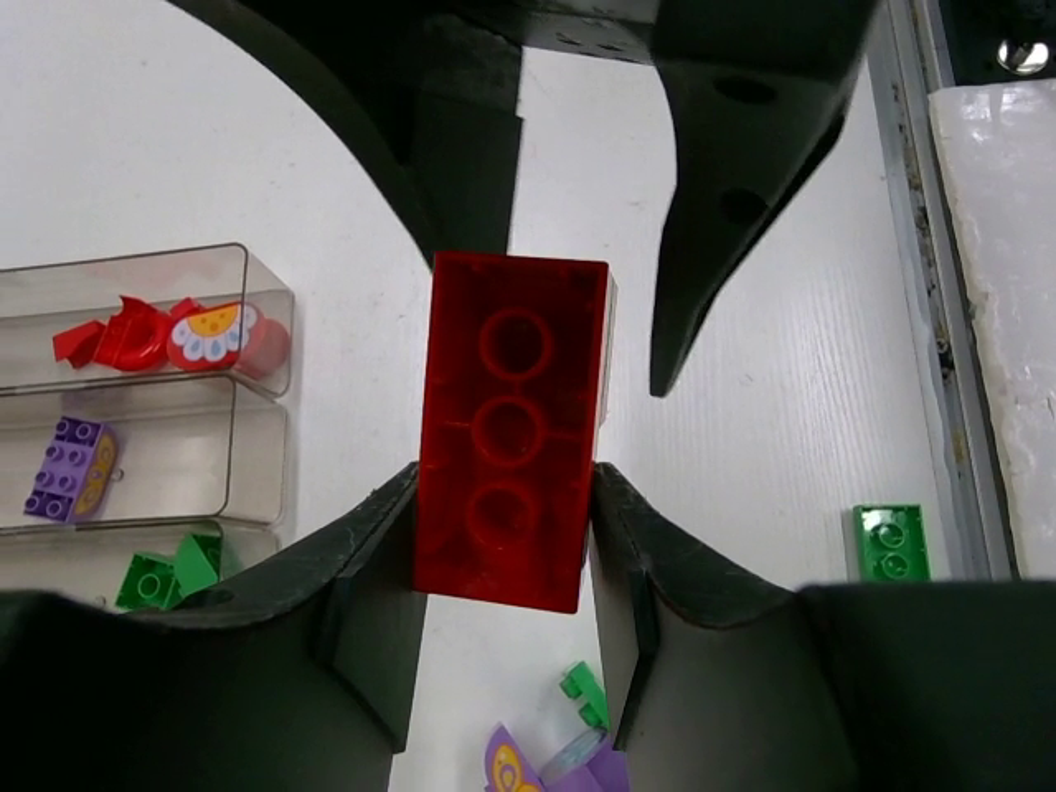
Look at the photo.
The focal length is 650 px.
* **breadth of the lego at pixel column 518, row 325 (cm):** 3.3
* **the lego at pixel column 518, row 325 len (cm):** 6.5
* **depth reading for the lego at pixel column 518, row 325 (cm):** 12.4
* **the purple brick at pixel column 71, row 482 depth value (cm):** 38.2
